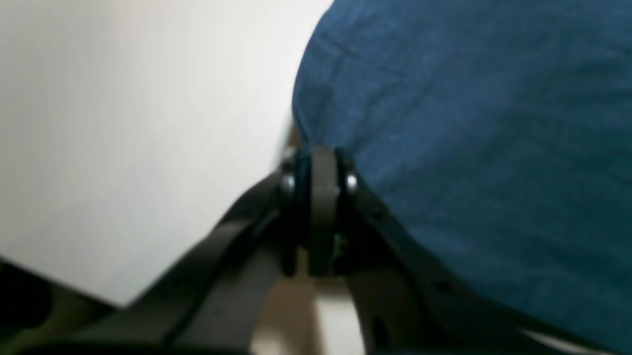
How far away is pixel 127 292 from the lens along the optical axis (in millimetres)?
140

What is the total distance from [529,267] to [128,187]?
0.195m

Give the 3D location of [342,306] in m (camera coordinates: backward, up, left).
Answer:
(-0.133, -0.057, -0.012)

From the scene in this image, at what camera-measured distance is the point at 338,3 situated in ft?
0.567

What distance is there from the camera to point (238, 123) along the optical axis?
6.26 inches

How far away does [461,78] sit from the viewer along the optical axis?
0.163 meters

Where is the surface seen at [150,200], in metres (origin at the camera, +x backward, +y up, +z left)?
(-0.152, -0.012, 0.083)

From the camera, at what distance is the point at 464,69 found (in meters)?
0.164

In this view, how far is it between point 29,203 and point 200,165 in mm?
93

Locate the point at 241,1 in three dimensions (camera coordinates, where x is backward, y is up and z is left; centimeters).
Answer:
(-17.7, 10.1, 4.3)

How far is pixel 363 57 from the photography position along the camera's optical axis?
0.166m

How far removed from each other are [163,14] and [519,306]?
237 mm

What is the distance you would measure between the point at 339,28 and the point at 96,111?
0.141 meters

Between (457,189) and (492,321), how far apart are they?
0.330ft

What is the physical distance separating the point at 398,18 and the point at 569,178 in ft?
0.389

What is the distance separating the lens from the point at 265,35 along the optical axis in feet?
0.560

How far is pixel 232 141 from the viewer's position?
15.7cm

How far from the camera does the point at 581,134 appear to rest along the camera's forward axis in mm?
151
